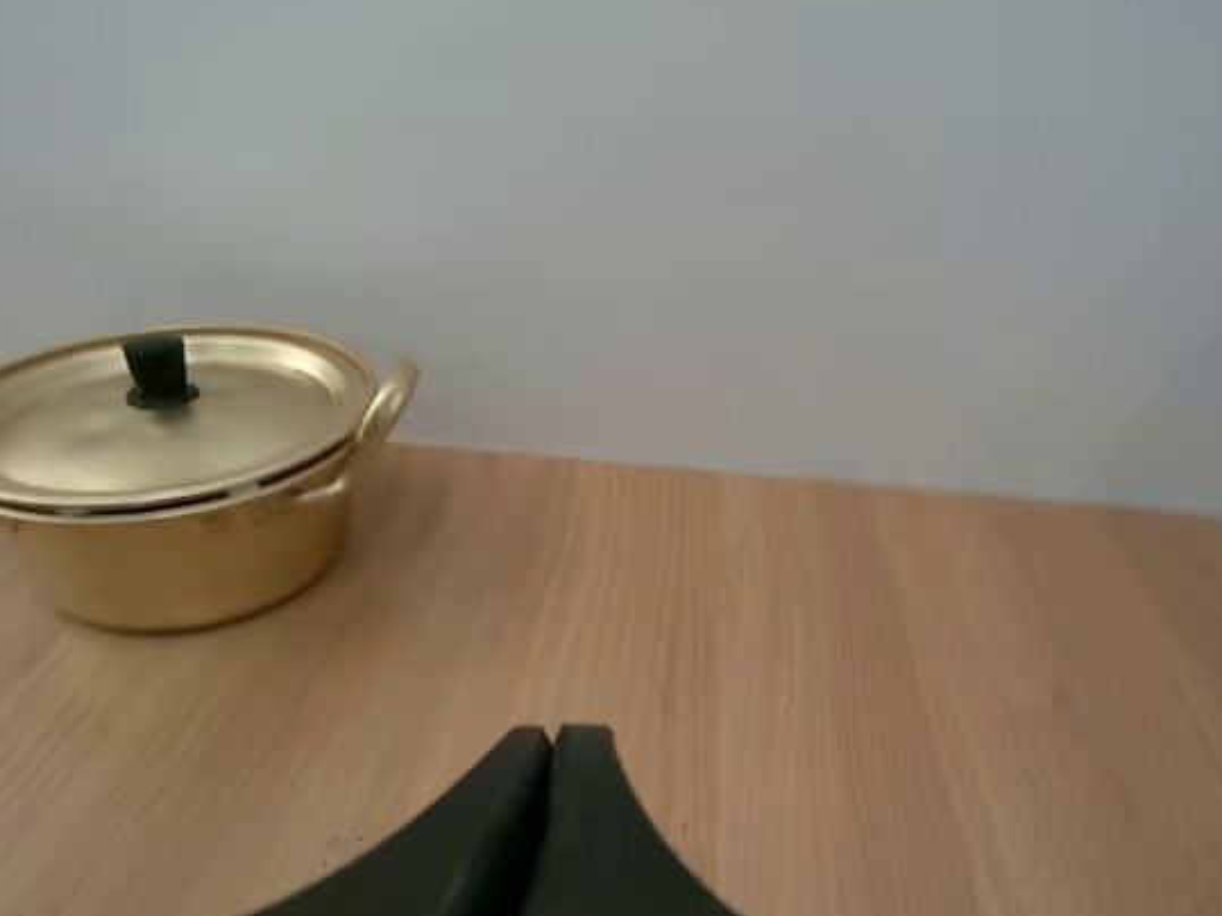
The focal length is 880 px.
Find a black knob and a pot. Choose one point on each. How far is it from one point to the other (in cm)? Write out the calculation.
Black knob: pixel (157, 354), depth ≈ 35.0 cm
Pot: pixel (166, 470), depth ≈ 32.2 cm
Difference across the image ≈ 5.2 cm
Depth difference = 35.0 − 32.2 = 2.8 cm
Distance = √(difference across the image² + depth difference²) = √(5.2² + 2.8²) = 5.9 cm
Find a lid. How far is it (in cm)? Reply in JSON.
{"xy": [157, 418], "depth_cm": 34.9}
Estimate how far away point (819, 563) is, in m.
0.429
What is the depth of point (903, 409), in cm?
47.6
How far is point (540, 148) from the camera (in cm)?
41.6
